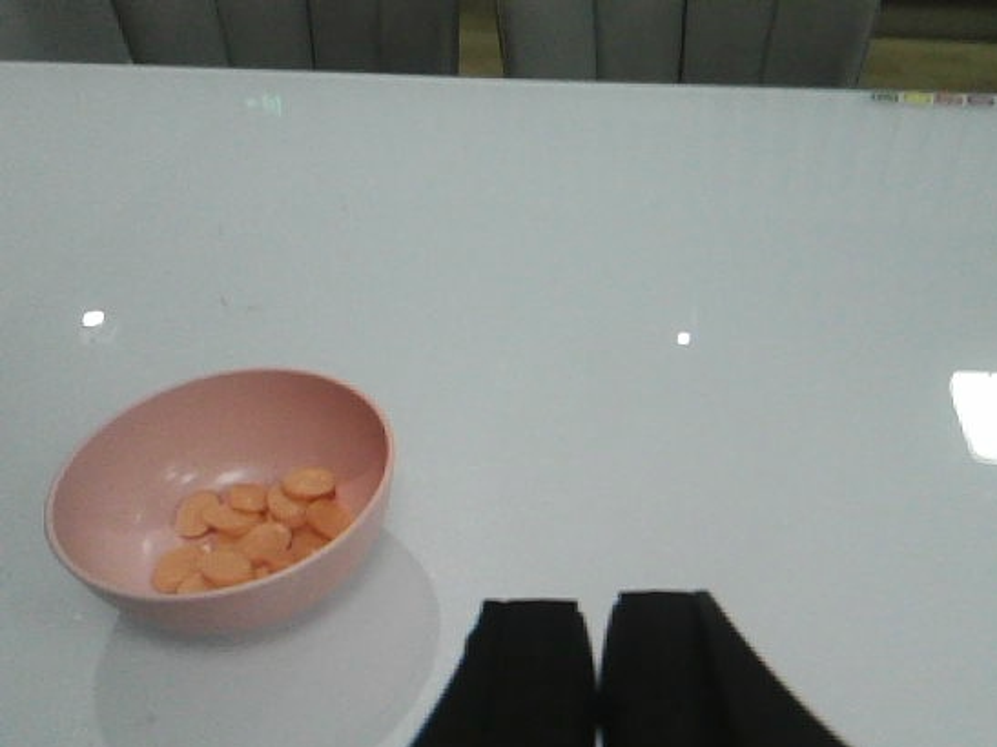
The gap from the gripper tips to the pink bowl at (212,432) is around 35 centimeters.
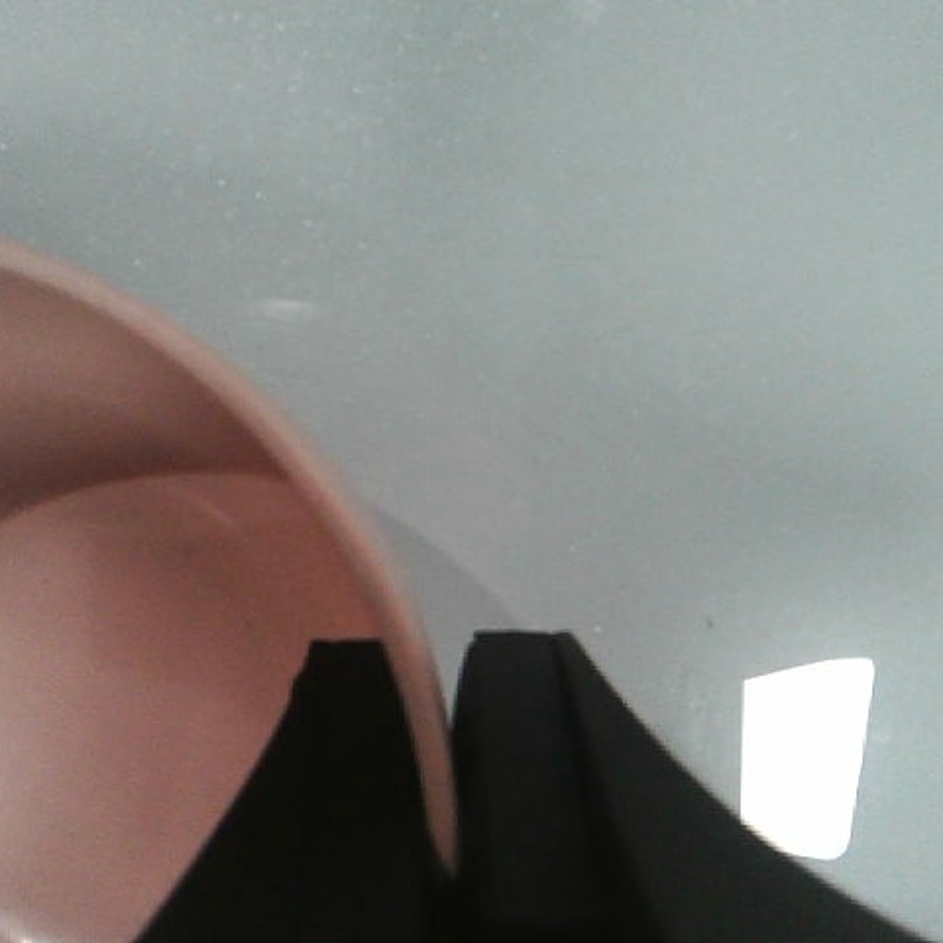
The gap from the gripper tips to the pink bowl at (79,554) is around 7 centimeters.
